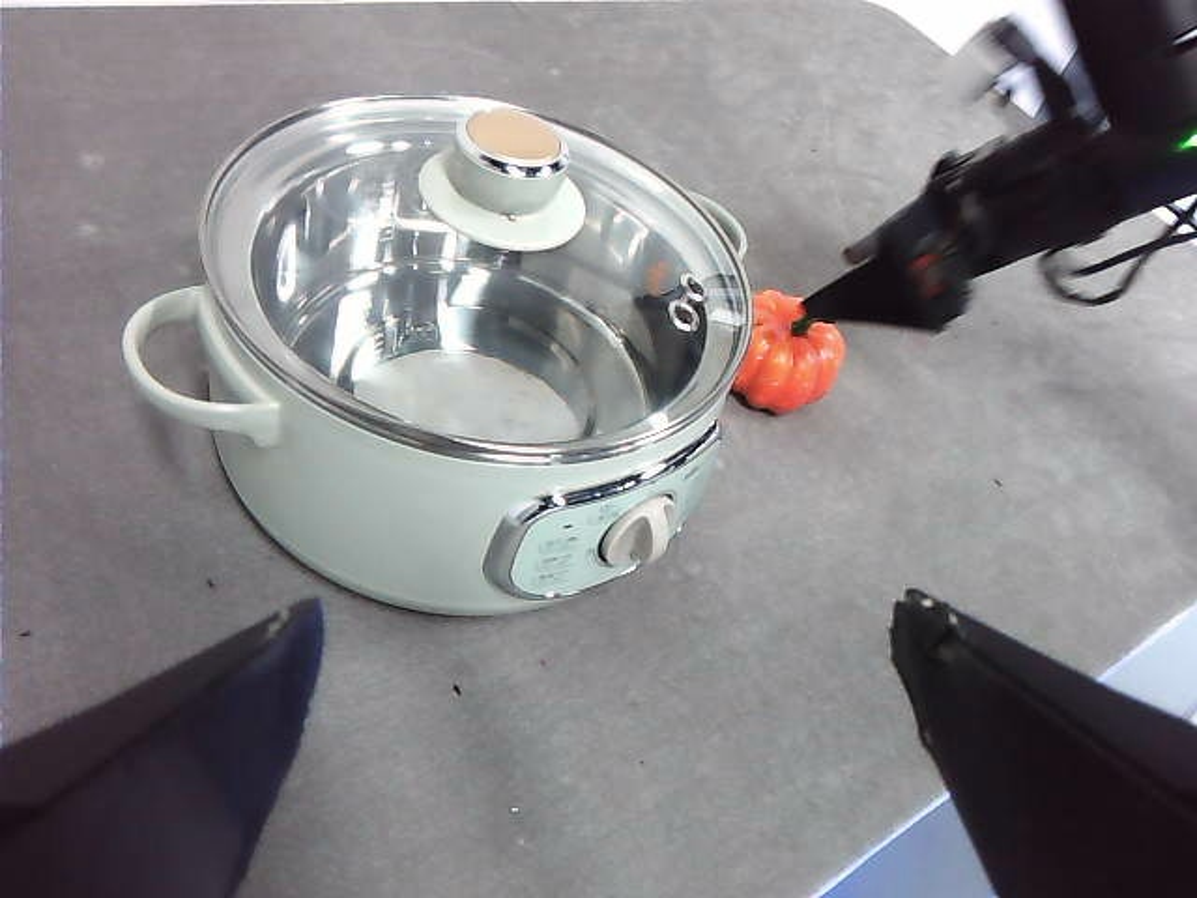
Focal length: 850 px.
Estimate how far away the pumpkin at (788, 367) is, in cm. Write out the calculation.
Actual span ≈ 7.0 cm
Opposite edges: (777, 413), (804, 307)
Span in pixels = √((804 − 777)² + (413 − 307)²) = 109 px
Distance from the camera = focal length × actual span ÷ span in pixels = 850 × 7.0 ÷ 109 = 54.6 cm
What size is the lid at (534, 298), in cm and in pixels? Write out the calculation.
Actual span ≈ 23.6 cm
Opposite edges: (207, 197), (738, 362)
Span in pixels = √((738 − 207)² + (362 − 197)²) = 556 px
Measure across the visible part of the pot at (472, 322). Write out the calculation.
Actual span ≈ 24.1 cm
Opposite edges: (203, 211), (702, 492)
Span in pixels = √((702 − 203)² + (492 − 211)²) = 573 px
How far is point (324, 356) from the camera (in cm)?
43.6
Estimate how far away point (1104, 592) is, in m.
0.53
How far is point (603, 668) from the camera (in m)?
0.41
